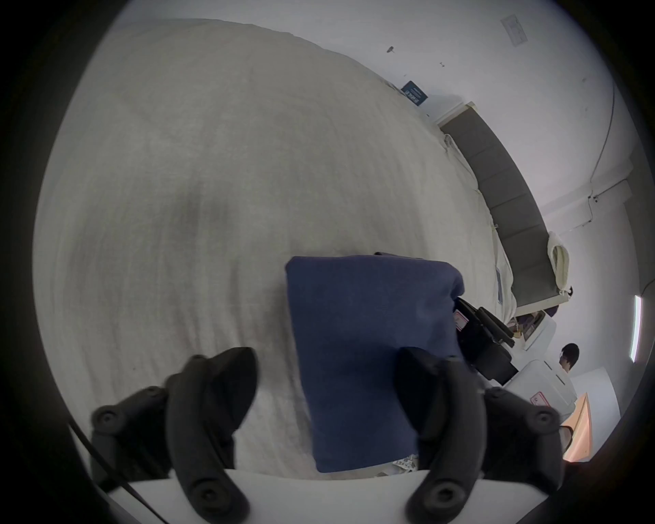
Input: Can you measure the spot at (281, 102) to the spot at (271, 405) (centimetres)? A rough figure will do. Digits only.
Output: 28
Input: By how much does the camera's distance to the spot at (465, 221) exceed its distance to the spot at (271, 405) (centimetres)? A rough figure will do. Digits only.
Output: 36
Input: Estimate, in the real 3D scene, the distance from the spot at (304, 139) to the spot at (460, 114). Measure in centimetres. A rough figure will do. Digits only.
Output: 126
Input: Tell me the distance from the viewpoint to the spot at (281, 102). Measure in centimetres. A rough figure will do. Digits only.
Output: 17
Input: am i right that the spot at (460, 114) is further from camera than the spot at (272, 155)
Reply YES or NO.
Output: YES
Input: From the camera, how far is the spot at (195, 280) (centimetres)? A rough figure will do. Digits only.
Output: 9
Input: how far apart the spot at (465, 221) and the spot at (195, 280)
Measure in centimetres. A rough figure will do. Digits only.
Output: 60
